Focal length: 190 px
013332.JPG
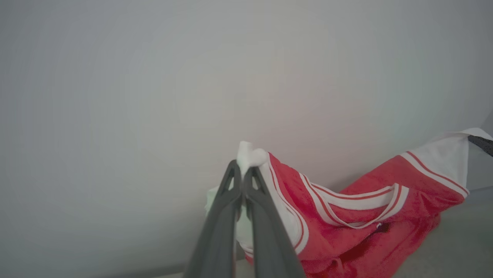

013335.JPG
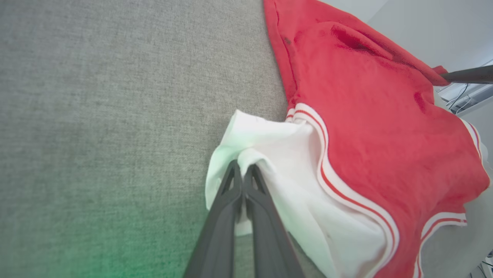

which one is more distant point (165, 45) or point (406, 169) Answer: point (406, 169)
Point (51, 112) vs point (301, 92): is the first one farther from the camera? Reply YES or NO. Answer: NO
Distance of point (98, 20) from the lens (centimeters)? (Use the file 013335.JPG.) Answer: 11
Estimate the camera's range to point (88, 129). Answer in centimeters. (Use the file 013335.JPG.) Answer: 9
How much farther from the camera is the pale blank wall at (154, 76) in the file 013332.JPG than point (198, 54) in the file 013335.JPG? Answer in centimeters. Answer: 9
